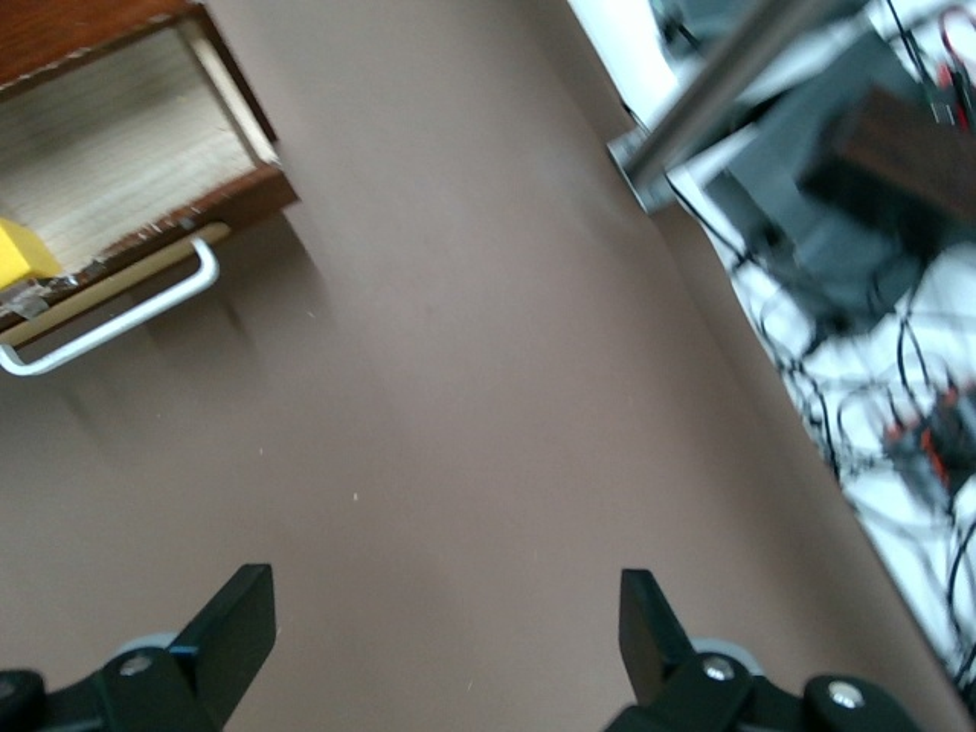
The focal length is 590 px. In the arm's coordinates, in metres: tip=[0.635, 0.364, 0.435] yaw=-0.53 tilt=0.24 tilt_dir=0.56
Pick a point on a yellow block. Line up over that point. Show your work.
Yellow block: pixel (25, 258)
Where the gripper would land: (429, 469)
Offset right in the picture ≈ -0.281 m
Offset up in the picture ≈ 0.162 m
Picture right, in the arm's axes = (cos(yaw), sin(yaw)) = (cos(-0.53), sin(-0.53)) = (0.863, -0.506)
Picture up, in the arm's axes = (-sin(yaw), cos(yaw)) = (0.506, 0.863)
Move = offset right × picture right + offset up × picture up = -0.281 × (0.863, -0.506) + 0.162 × (0.506, 0.863) = (-0.161, 0.282) m
Target = tip + move = (0.635, 0.364) + (-0.161, 0.282) = (0.474, 0.646) m
Length of the move = √((-0.161)² + 0.282²) = 0.325 m
Lined up already (within 0.02 m)? 0.325 ≥ 0.02, so no
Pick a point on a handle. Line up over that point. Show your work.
Handle: pixel (205, 275)
Where the gripper would land: (429, 469)
Offset right in the picture ≈ -0.167 m
Offset up in the picture ≈ 0.157 m
Picture right, in the arm's axes = (cos(yaw), sin(yaw)) = (cos(-0.53), sin(-0.53)) = (0.863, -0.506)
Picture up, in the arm's axes = (-sin(yaw), cos(yaw)) = (0.506, 0.863)
Move = offset right × picture right + offset up × picture up = -0.167 × (0.863, -0.506) + 0.157 × (0.506, 0.863) = (-0.065, 0.220) m
Target = tip + move = (0.635, 0.364) + (-0.065, 0.220) = (0.570, 0.584) m
Length of the move = √((-0.065)² + 0.220²) = 0.229 m
Lined up already (within 0.02 m)? 0.229 ≥ 0.02, so no
